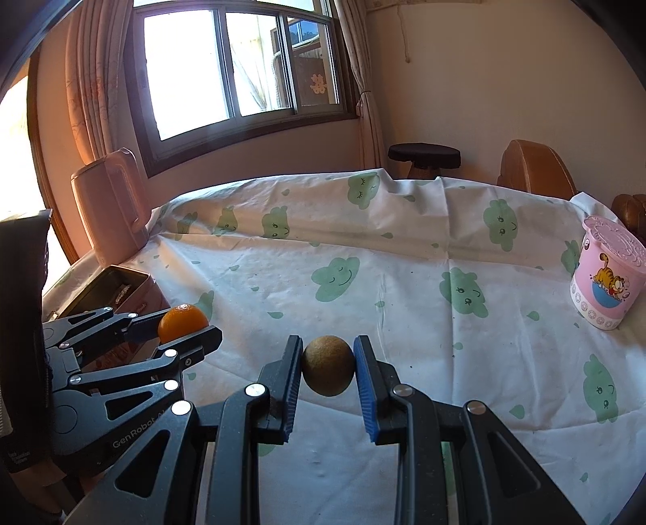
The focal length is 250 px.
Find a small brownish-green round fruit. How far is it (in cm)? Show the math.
Pixel: (328, 358)
Edge pixels: (317, 393), (338, 337)
Size in pixels = √((338 − 317)² + (393 − 337)²) = 60 px
Actual size ≈ 2.7 cm
Depth = focal length × actual size / size in pixels = 250 × 2.7 / 60 = 11.2 cm
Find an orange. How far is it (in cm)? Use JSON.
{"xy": [182, 320], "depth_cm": 14.5}
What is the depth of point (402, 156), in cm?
169.4
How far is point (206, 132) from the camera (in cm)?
107.4
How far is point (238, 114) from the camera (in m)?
1.17
